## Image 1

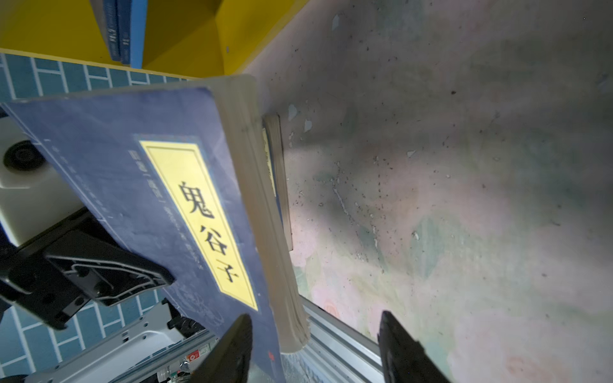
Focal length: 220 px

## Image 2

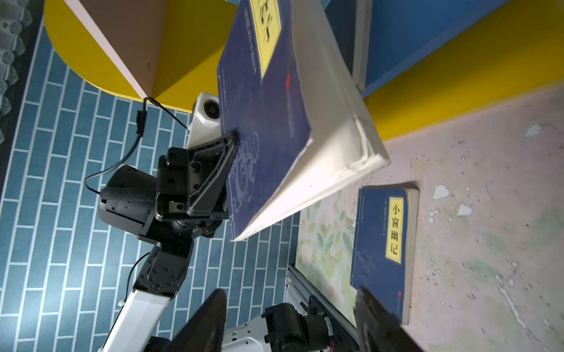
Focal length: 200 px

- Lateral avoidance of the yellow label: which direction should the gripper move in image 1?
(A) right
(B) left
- A
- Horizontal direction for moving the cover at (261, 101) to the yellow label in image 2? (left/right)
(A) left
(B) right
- B
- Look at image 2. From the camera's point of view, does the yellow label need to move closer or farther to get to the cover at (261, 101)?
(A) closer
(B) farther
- A
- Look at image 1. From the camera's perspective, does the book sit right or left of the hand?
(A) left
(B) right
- A
